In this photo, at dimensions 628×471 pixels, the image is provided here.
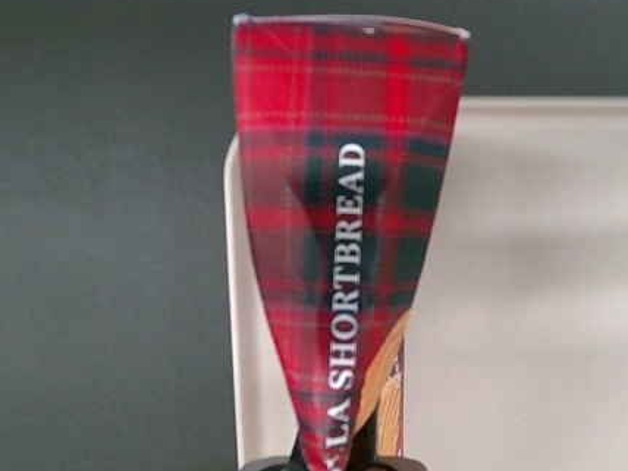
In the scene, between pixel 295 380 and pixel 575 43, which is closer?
pixel 295 380

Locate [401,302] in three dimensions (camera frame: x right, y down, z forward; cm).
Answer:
(1.7, 1.3, 10.8)

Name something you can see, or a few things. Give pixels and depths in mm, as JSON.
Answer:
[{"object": "box", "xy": [345, 253], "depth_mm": 103}]

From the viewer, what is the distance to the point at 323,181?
0.336ft

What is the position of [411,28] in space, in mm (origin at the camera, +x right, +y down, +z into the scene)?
(18, -38, 103)

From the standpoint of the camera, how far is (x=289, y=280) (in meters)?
0.105

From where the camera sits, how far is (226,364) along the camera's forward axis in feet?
0.880

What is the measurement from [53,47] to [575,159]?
0.240 metres

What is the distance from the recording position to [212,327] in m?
0.267

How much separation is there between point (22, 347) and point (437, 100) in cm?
23.4

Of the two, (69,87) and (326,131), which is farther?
(69,87)

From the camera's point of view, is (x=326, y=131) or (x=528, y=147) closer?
(x=326, y=131)

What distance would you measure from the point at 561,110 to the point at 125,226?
207mm

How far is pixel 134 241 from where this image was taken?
26.4 cm

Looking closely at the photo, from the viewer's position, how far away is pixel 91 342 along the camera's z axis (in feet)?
0.876

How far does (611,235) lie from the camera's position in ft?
0.866

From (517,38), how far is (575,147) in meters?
0.058

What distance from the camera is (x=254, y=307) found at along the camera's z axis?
264mm
